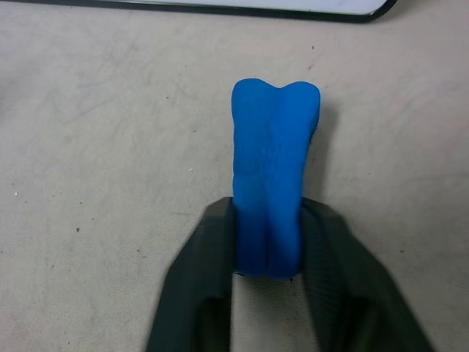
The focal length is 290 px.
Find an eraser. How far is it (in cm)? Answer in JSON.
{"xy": [272, 184], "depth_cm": 9.2}
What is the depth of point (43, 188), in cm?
12.3
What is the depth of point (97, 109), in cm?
13.6
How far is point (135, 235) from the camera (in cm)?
11.2
